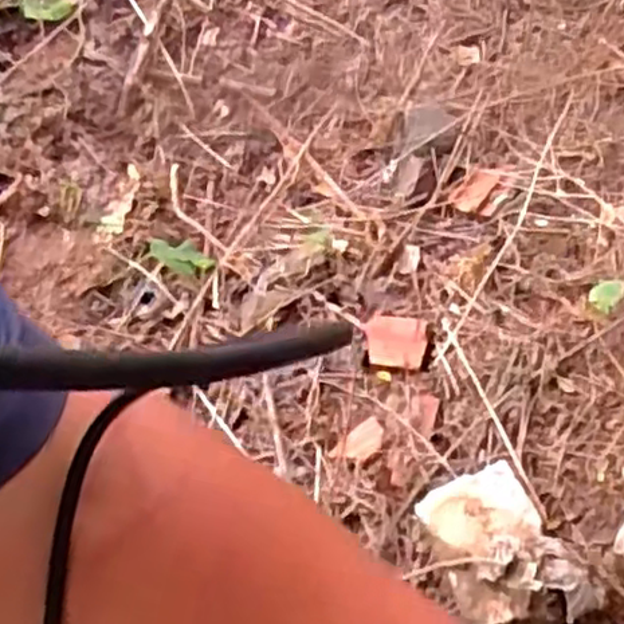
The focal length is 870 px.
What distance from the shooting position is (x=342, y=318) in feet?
4.106

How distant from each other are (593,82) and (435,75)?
30.5cm

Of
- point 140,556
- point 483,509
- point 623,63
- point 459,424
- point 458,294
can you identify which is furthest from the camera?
point 623,63

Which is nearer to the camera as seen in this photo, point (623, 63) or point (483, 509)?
point (483, 509)

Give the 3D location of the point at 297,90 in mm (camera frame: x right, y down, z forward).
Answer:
(-28, -440, 1681)

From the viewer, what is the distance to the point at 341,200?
142.7 cm

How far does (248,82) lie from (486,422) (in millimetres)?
851

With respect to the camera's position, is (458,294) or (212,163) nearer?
(458,294)

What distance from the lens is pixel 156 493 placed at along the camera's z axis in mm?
298

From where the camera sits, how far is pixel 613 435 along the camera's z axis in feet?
3.346

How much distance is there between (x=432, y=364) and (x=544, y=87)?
567 millimetres

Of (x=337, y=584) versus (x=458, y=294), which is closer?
(x=337, y=584)

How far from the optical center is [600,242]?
3.887 feet

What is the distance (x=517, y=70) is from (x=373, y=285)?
1.710 ft

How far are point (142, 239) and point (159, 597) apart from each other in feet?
3.711

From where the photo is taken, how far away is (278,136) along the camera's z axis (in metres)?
1.518

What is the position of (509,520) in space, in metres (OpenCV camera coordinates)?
(0.208, 0.214, 0.929)

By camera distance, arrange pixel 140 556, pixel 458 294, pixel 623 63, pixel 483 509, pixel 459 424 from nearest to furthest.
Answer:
pixel 140 556 < pixel 483 509 < pixel 459 424 < pixel 458 294 < pixel 623 63

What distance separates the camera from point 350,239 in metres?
1.352

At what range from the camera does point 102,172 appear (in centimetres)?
147.0

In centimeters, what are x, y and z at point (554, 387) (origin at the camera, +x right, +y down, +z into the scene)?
(30.4, 9.1, 108.1)

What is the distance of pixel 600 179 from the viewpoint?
129.2 cm

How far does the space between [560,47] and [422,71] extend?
26.4 cm
